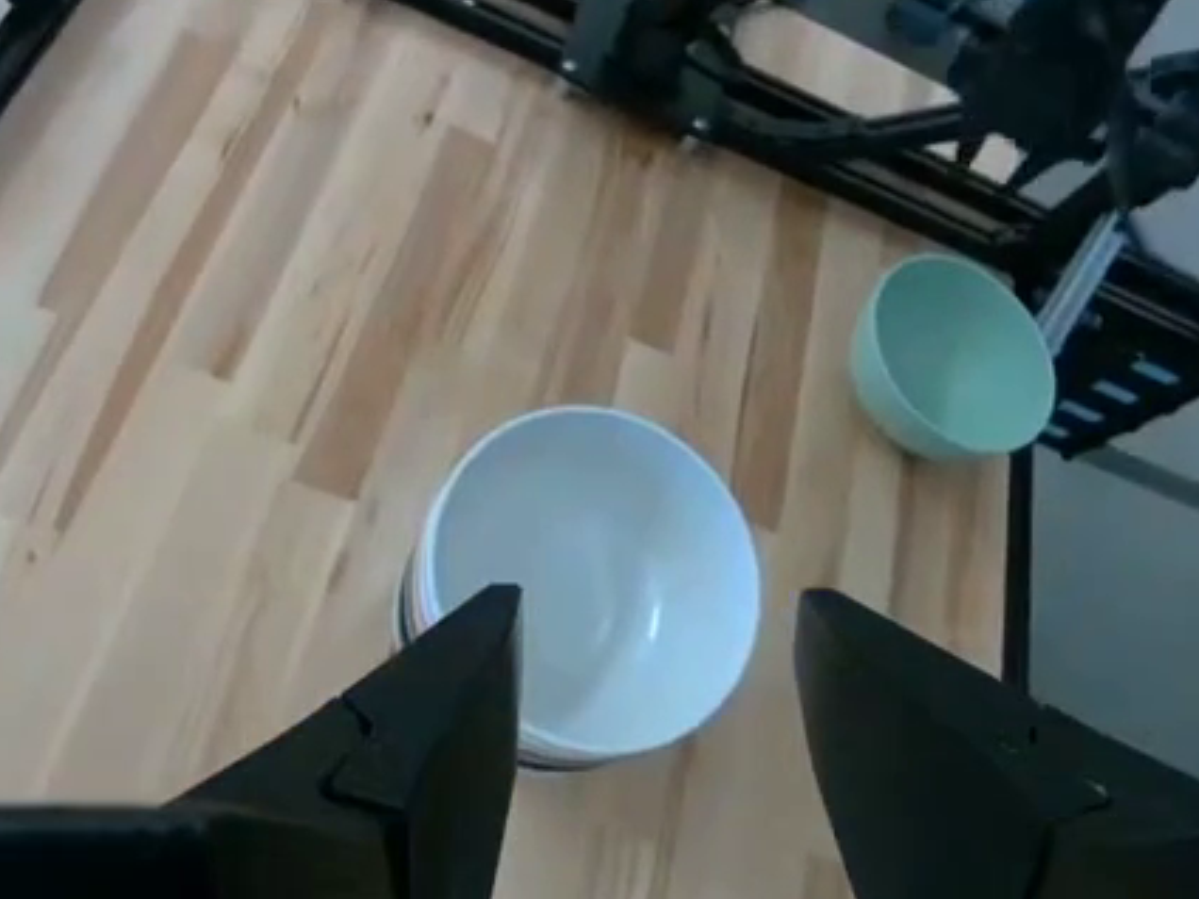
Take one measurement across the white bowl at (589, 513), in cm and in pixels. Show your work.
Real size ≈ 15.3 cm
Opposite edges: (481, 439), (709, 717)
Size in pixels = sqrt((709 - 481)^2 + (717 - 439)^2) = 360 px
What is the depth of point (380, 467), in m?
0.549
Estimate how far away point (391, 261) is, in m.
0.601
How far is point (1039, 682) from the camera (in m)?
1.651
